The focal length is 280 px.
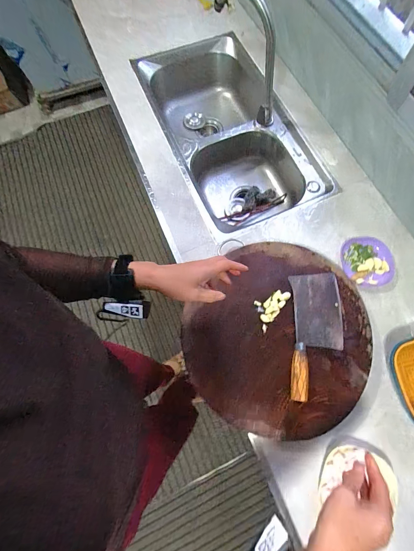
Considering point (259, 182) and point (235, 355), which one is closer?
point (235, 355)

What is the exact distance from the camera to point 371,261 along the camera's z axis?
68.6cm

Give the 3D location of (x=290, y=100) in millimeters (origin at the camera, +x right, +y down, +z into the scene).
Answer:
(311, -641, 947)

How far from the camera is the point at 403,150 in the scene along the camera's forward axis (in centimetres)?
66.7

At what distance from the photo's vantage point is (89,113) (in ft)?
6.735

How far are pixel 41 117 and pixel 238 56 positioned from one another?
1768 millimetres

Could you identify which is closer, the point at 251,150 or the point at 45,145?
the point at 251,150

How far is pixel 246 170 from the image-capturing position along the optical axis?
1006mm

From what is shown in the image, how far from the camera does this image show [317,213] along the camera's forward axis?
0.759 m

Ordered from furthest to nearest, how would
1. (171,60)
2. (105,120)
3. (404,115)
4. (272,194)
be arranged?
1. (105,120)
2. (171,60)
3. (272,194)
4. (404,115)

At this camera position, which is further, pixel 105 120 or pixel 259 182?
pixel 105 120

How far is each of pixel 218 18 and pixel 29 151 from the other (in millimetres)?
1721

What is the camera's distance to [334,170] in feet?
2.564

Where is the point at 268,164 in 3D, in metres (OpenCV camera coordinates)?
(0.226, -0.400, 0.956)

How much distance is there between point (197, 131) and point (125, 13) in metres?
0.572

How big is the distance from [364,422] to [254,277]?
0.390 m

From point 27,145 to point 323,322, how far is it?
2.448 meters

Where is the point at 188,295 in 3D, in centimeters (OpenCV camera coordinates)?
(-2.7, 3.0, 46.9)

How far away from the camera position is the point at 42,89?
2.020 m

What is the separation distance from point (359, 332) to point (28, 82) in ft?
8.591

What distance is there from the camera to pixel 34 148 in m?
2.153

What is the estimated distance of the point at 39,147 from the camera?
7.136ft

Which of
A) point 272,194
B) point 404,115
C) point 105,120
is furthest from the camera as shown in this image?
point 105,120
